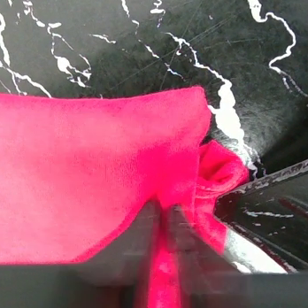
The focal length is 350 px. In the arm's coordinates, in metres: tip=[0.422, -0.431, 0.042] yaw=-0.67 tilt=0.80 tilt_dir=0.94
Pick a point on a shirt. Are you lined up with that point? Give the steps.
Shirt: pixel (17, 175)
Going straight down, the gripper lands at: (164, 214)
Error right in the picture: about -0.061 m
Error up in the picture: about 0.017 m
Picture right, in the arm's axes = (cos(yaw), sin(yaw)) = (cos(-0.67), sin(-0.67)) = (0.784, -0.621)
Picture up, in the arm's axes = (-sin(yaw), cos(yaw)) = (0.621, 0.784)
Move = error right * picture right + error up * picture up = -0.061 * (0.784, -0.621) + 0.017 * (0.621, 0.784) = (-0.037, 0.051) m
Goal = tip + move = (0.422, -0.431) + (-0.037, 0.051) = (0.385, -0.380) m
Distance to move = sqrt((-0.037)^2 + 0.051^2) = 0.063 m
Lined up (within 0.02 m)? 0.063 >= 0.02, so no
